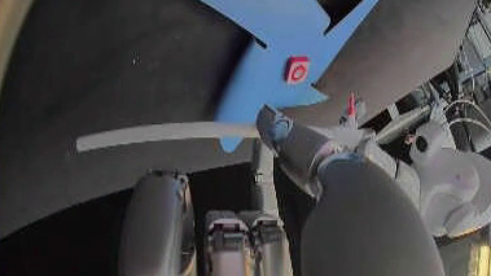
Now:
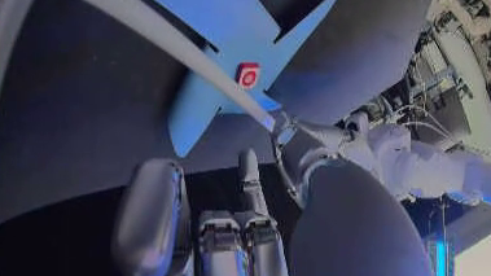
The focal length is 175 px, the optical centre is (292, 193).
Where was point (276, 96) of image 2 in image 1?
[325, 90]
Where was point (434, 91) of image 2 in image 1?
[483, 78]
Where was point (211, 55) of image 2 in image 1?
[258, 50]
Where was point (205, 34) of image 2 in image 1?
[250, 29]
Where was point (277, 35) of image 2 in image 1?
[328, 26]
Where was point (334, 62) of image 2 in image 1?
[384, 51]
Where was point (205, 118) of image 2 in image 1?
[253, 115]
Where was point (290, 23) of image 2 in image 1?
[341, 13]
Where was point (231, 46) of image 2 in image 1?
[280, 39]
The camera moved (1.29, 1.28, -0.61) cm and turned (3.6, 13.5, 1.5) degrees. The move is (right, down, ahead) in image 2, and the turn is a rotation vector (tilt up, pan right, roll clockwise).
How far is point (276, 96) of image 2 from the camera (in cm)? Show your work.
Same point in image 1: (325, 90)
Lens distortion: too large to triangulate
Depth ≈ 31.2 cm
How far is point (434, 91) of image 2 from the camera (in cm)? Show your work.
Same point in image 1: (483, 78)
Lens distortion: too large to triangulate
Depth ≈ 105.8 cm
